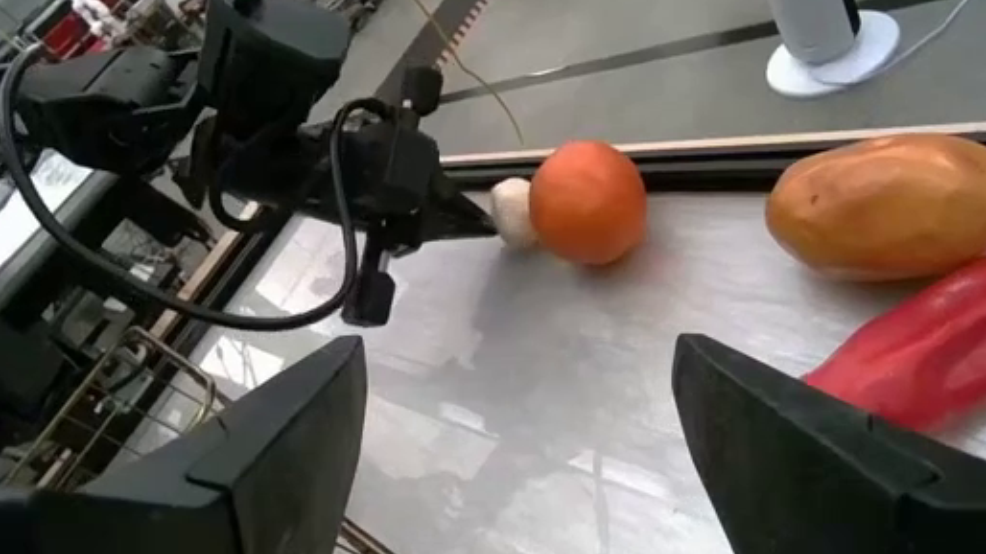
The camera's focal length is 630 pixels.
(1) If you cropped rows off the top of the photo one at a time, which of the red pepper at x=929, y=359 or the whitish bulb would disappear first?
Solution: The whitish bulb.
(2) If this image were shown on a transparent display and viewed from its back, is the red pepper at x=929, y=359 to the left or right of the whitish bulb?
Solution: Left.
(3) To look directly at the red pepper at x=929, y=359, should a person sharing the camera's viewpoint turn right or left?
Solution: Right.
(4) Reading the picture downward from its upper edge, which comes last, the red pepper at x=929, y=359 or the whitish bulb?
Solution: The red pepper.
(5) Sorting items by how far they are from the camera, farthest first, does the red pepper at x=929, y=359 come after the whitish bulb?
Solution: Yes.
